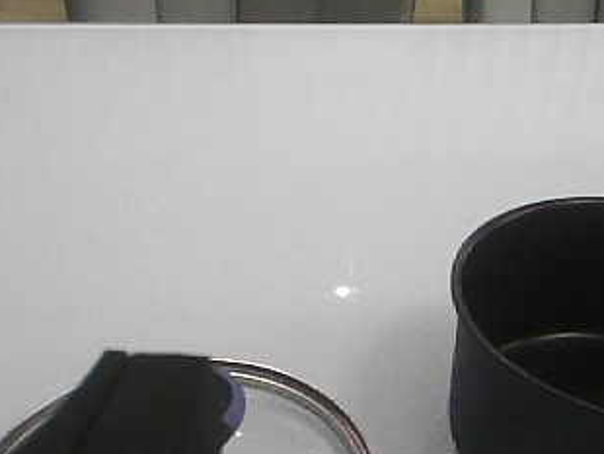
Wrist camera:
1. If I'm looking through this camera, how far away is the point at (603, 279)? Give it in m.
Roughly 0.485 m
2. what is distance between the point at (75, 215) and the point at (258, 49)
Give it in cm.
Roughly 30.4 cm
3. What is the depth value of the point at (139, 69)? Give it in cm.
Roughly 82.3 cm
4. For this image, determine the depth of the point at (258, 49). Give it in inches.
Roughly 34.3 in
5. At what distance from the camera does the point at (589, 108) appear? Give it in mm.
Roughly 775 mm
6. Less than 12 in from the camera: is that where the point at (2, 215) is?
No
